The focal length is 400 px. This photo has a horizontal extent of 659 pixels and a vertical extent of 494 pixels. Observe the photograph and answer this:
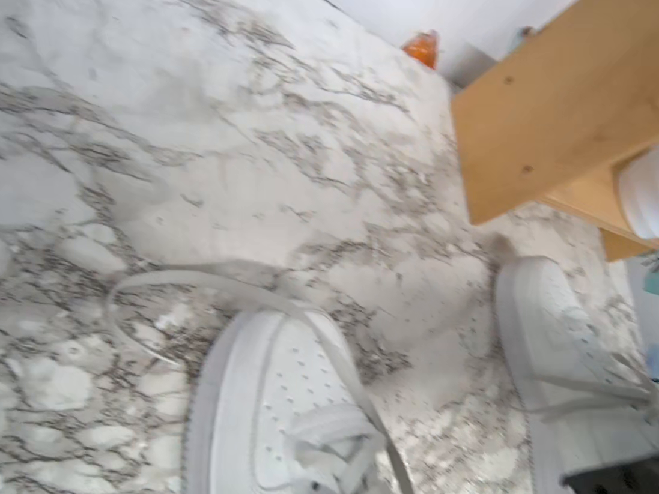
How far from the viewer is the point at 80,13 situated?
26.4cm

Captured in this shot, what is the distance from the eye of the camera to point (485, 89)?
1.542ft

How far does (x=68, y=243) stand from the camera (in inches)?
8.52

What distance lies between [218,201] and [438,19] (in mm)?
339

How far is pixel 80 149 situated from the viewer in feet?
0.777

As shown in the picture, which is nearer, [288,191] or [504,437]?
[288,191]

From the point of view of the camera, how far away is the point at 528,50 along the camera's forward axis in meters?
0.434

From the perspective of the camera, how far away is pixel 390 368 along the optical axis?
33.0cm

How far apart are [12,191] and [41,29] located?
100 millimetres

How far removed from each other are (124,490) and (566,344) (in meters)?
0.388

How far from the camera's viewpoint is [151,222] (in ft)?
0.815

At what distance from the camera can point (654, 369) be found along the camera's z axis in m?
0.715

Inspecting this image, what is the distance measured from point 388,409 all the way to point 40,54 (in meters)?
0.322

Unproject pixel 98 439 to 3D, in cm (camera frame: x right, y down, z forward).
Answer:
(-12.0, 9.4, 19.4)

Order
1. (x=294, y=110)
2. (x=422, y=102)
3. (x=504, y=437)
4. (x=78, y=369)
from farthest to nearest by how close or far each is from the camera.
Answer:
(x=422, y=102) > (x=504, y=437) > (x=294, y=110) > (x=78, y=369)

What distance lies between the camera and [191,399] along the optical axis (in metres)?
0.228

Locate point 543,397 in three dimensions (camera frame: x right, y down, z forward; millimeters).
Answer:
(211, 141, 397)

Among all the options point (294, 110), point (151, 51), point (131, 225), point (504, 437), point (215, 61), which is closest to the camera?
point (131, 225)

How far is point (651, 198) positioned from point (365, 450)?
51.0cm

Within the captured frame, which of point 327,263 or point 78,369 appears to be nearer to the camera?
point 78,369

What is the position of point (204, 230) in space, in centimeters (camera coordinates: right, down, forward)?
(-8.4, -0.9, 26.8)

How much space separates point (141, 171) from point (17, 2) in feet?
0.357
